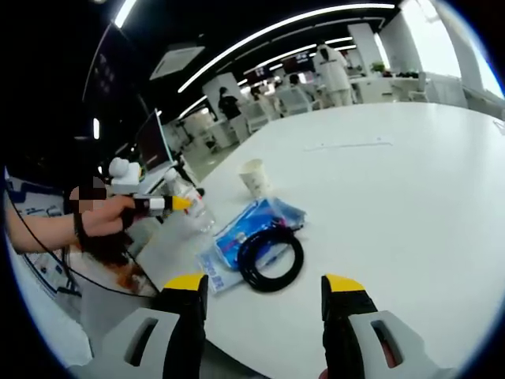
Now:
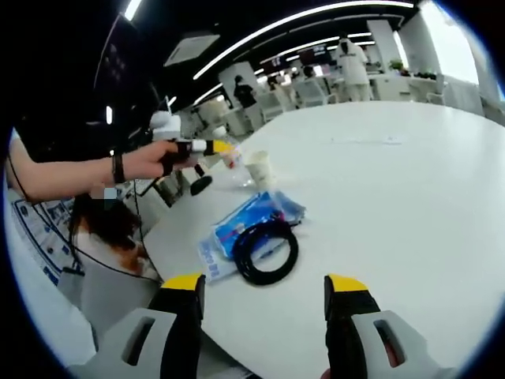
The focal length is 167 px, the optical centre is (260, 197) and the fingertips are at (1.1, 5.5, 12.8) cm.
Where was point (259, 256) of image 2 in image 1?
[264, 263]
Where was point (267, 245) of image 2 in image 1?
[270, 251]
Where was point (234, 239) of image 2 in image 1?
[236, 249]
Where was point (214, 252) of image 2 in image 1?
[216, 263]
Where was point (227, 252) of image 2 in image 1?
[230, 262]
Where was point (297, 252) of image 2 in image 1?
[303, 257]
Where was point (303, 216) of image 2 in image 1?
[304, 221]
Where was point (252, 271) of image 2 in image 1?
[258, 278]
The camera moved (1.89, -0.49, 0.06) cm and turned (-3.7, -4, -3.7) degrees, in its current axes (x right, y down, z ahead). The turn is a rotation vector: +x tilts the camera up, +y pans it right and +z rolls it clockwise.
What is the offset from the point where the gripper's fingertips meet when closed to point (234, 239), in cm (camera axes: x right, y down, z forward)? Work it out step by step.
Match in image 1: (236, 249)
Lens distortion: small
Corrected for the turn = (236, 249) rotated by (3.7, 4, 3.7) degrees = (245, 236)
Shift in x = 245 - 234 = 11 px
Pixels from centre = 245 - 260 = -15 px
Depth = (focal length * move right - pixels from centre * move ahead) / shift = (167 * 1.89 - (-15) * 0.06) / 11 = (315.63 - (-0.9)) / 11 = 316.53 / 11 = 28.8 cm
Right of the camera: about -4.6 cm
Down from the camera: about 7.5 cm
From the fingertips = (right, down, depth) - fingertips = (-4.6, 7.5, 28.8) - (1.1, 5.5, 12.8) = (-5.7, 2.0, 16.0) cm
Between the fingers? no
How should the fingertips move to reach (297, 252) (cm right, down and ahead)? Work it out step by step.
Match in image 1: (303, 257)
Lens distortion: small
Corrected for the turn = (303, 257) rotated by (3.7, 4, 3.7) degrees = (311, 249)
Shift in x = 311 - 297 = 14 px
Pixels from centre = 311 - 260 = 51 px
Depth = (focal length * move right - pixels from centre * move ahead) / shift = (167 * 1.89 - 51 * 0.06) / 14 = (315.63 - 3.06) / 14 = 312.57 / 14 = 22.3 cm
Right of the camera: about 5.2 cm
Down from the camera: about 7.8 cm
From the fingertips = (right, down, depth) - fingertips = (5.2, 7.8, 22.3) - (1.1, 5.5, 12.8) = (4.1, 2.3, 9.5) cm
Between the fingers? no
